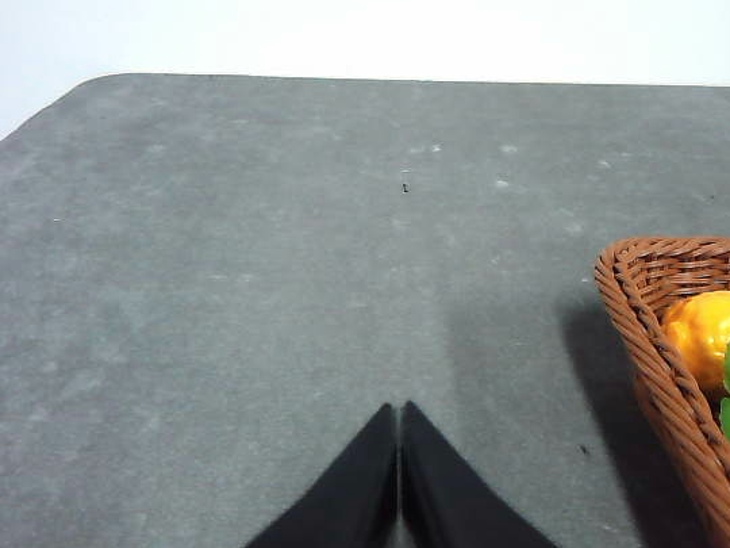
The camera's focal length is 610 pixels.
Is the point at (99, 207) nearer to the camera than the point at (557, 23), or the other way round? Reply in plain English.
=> Should be the point at (99, 207).
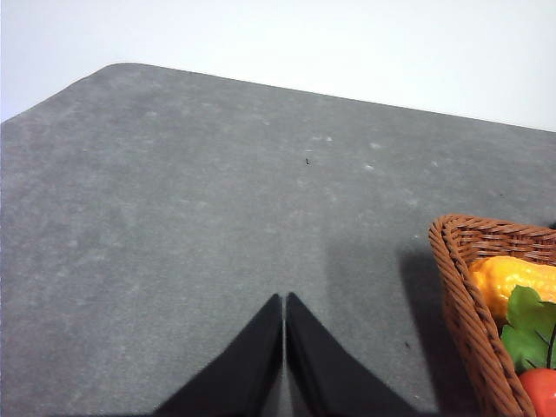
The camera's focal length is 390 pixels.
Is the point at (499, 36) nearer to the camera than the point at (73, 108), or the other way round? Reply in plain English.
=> Should be the point at (73, 108).
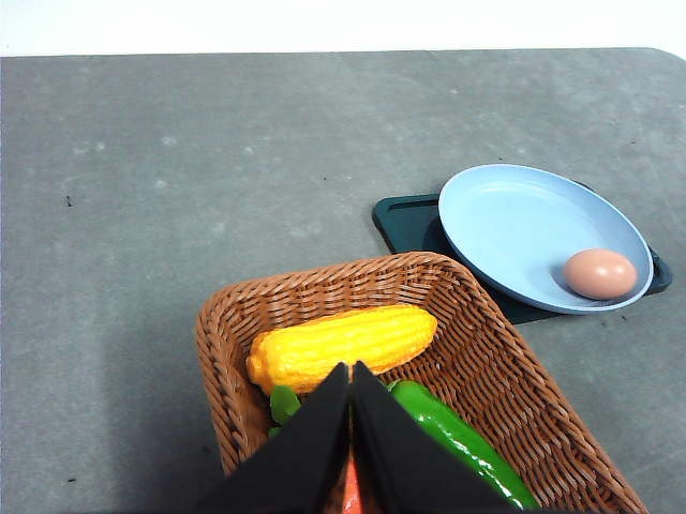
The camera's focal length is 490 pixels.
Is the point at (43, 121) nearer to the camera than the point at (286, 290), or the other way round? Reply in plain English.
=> Should be the point at (286, 290).
